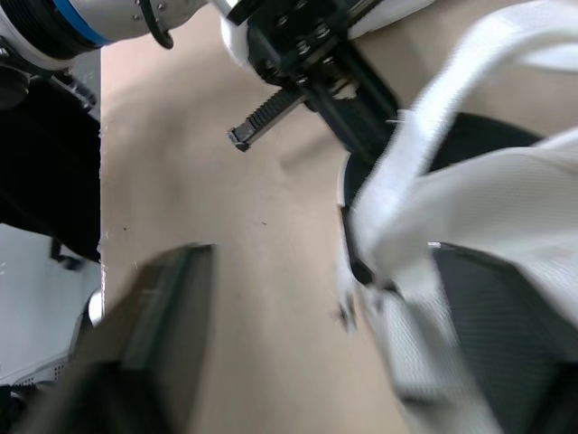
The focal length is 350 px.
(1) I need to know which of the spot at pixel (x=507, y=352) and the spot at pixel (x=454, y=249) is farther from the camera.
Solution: The spot at pixel (x=454, y=249)
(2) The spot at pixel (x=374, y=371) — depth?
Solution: About 146 millimetres
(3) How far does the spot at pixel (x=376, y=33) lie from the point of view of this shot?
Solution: About 227 millimetres
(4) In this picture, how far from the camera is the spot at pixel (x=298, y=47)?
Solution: About 143 millimetres
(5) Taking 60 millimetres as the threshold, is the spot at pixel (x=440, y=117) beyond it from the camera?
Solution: Yes
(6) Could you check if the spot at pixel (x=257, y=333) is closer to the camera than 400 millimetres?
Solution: Yes
